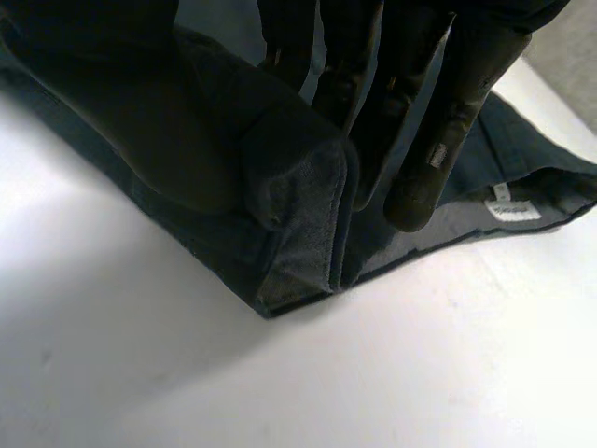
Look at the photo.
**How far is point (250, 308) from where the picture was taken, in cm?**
approx. 15.6 cm

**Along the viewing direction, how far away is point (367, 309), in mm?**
approx. 180 mm

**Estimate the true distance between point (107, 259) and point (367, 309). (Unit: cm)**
approx. 11.8 cm

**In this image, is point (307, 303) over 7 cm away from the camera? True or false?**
true

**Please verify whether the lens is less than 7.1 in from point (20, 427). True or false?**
true

